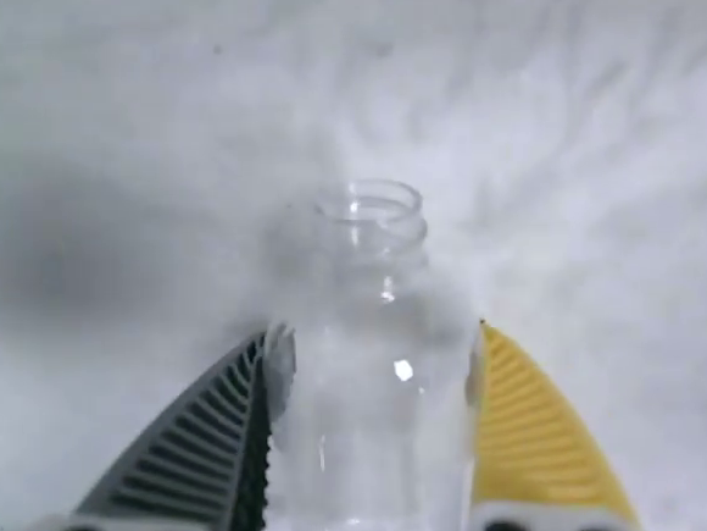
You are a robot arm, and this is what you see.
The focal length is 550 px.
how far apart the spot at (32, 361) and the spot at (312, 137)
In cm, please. 8.8 centimetres.
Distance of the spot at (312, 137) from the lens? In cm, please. 11.5 centimetres.
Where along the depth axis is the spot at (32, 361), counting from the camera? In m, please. 0.135 metres.
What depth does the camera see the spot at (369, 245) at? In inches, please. 4.6 inches.
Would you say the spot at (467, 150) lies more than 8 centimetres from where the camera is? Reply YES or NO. YES.
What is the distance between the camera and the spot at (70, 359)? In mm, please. 135 millimetres.
